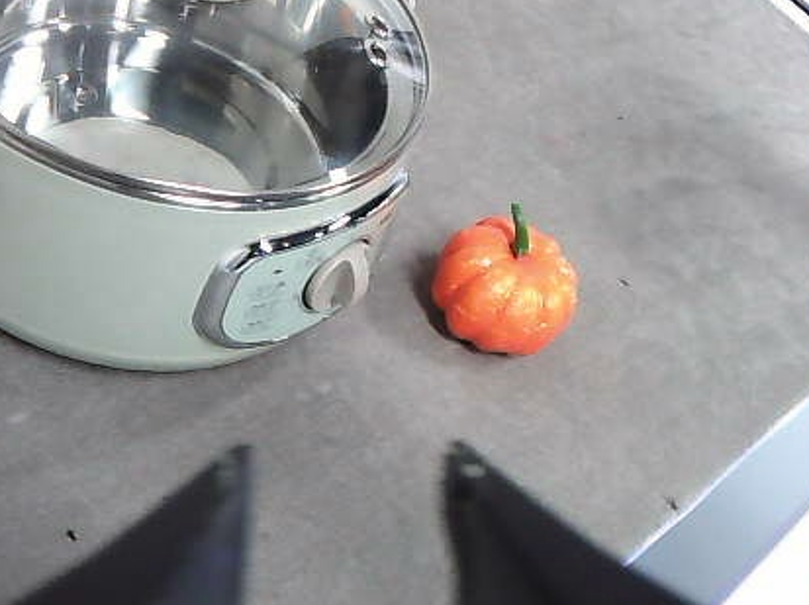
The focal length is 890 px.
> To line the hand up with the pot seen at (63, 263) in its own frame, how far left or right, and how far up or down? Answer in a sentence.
In gripper coordinates, pointing the fingers straight at the pot seen at (63, 263) calls for a shift of 115 mm left and 43 mm down.
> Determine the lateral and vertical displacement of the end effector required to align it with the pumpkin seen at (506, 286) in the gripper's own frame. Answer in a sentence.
The in-plane displacement from the gripper axis to the pumpkin seen at (506, 286) amounts to 85 mm right and 94 mm down.
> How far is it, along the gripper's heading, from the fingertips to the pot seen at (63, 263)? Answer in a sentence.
Along the gripper's pointing direction, the pot seen at (63, 263) lies ahead of the fingertips by 224 mm.
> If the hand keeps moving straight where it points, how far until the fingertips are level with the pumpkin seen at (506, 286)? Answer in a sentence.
The pumpkin seen at (506, 286) lies ahead of the gripper tips, along the gripper axis, by 338 mm.
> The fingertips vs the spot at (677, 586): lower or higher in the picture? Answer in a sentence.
In the picture, the fingertips appear higher than the spot at (677, 586).
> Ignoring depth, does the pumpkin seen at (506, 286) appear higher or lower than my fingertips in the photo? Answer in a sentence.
The pumpkin seen at (506, 286) is higher in the photo.
